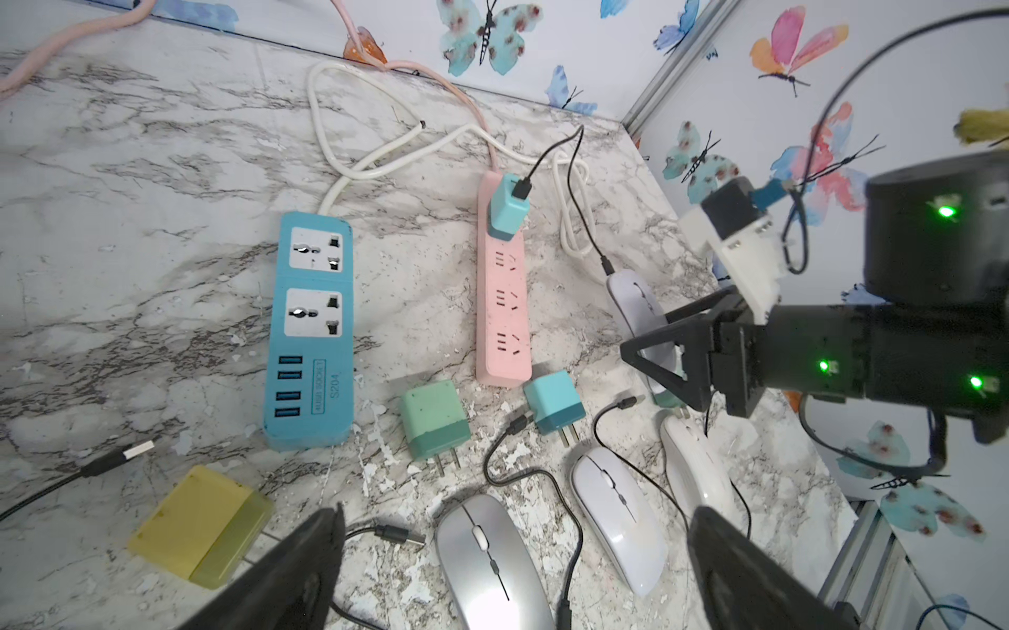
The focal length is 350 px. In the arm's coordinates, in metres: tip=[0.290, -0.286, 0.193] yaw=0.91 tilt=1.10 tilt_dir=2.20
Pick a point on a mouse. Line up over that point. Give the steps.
Mouse: at (607, 493)
Going straight down, the gripper lands at: (378, 544)
Offset right in the image ≈ 0.173 m
Offset up in the image ≈ 0.035 m
Image right, in the arm's axes = (cos(yaw), sin(yaw)) = (cos(0.91), sin(0.91)) = (0.614, 0.790)
Image up, in the arm's axes = (-sin(yaw), cos(yaw)) = (-0.790, 0.614)
Move = offset right * image right + offset up * image up = 0.173 * (0.614, 0.790) + 0.035 * (-0.790, 0.614) = (0.079, 0.158) m
New position = tip + move = (0.290, -0.286) + (0.079, 0.158) = (0.369, -0.128) m
Length of the move = sqrt(0.079^2 + 0.158^2) = 0.177 m
Lined up to begin with (within 0.02 m)? 0.177 >= 0.02, so no
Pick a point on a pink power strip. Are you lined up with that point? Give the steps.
Pink power strip: at (502, 307)
Going straight down, the gripper lands at: (378, 544)
Offset right in the image ≈ 0.069 m
Offset up in the image ≈ 0.173 m
Image right, in the arm's axes = (cos(yaw), sin(yaw)) = (cos(0.91), sin(0.91)) = (0.614, 0.790)
Image up, in the arm's axes = (-sin(yaw), cos(yaw)) = (-0.790, 0.614)
Move = offset right * image right + offset up * image up = 0.069 * (0.614, 0.790) + 0.173 * (-0.790, 0.614) = (-0.094, 0.161) m
New position = tip + move = (0.290, -0.286) + (-0.094, 0.161) = (0.196, -0.125) m
Length of the move = sqrt((-0.094)^2 + 0.161^2) = 0.186 m
Lined up (within 0.02 m)? 0.186 >= 0.02, so no
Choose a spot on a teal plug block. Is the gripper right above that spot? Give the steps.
Teal plug block: at (555, 401)
Going straight down, the gripper lands at: (378, 544)
Offset right in the image ≈ 0.122 m
Offset up in the image ≈ 0.100 m
Image right, in the arm's axes = (cos(yaw), sin(yaw)) = (cos(0.91), sin(0.91)) = (0.614, 0.790)
Image up, in the arm's axes = (-sin(yaw), cos(yaw)) = (-0.790, 0.614)
Move = offset right * image right + offset up * image up = 0.122 * (0.614, 0.790) + 0.100 * (-0.790, 0.614) = (-0.004, 0.158) m
New position = tip + move = (0.290, -0.286) + (-0.004, 0.158) = (0.286, -0.128) m
Length of the move = sqrt((-0.004)^2 + 0.158^2) = 0.158 m
Lined up (within 0.02 m)? 0.158 >= 0.02, so no
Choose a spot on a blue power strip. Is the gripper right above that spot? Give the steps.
Blue power strip: at (310, 368)
Going straight down, the gripper lands at: (378, 544)
Offset right in the image ≈ -0.065 m
Offset up in the image ≈ 0.089 m
Image right, in the arm's axes = (cos(yaw), sin(yaw)) = (cos(0.91), sin(0.91)) = (0.614, 0.790)
Image up, in the arm's axes = (-sin(yaw), cos(yaw)) = (-0.790, 0.614)
Move = offset right * image right + offset up * image up = -0.065 * (0.614, 0.790) + 0.089 * (-0.790, 0.614) = (-0.110, 0.003) m
New position = tip + move = (0.290, -0.286) + (-0.110, 0.003) = (0.180, -0.283) m
Length of the move = sqrt((-0.110)^2 + 0.003^2) = 0.110 m
Lined up (within 0.02 m)? 0.110 >= 0.02, so no
